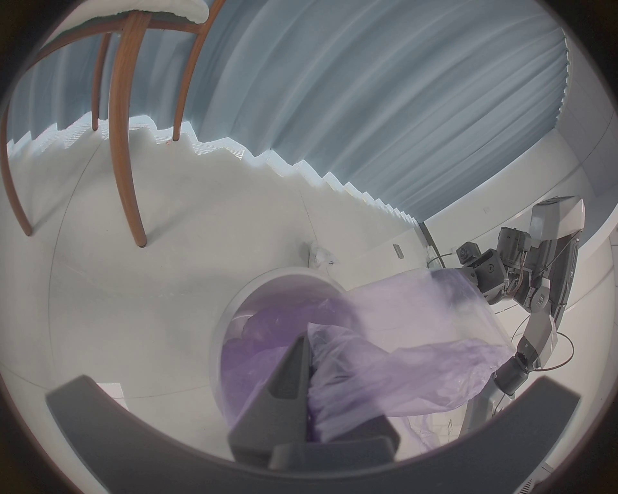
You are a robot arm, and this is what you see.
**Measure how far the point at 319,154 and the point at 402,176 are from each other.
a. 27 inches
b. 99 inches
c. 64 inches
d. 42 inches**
a

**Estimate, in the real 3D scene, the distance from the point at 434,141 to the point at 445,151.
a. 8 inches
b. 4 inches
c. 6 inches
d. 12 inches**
a

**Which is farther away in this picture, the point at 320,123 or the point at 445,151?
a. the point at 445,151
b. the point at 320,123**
a

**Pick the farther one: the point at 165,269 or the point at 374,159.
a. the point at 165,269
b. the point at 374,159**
b

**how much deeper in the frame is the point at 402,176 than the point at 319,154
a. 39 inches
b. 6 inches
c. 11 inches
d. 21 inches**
c

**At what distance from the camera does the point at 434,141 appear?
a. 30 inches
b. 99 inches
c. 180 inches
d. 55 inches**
a

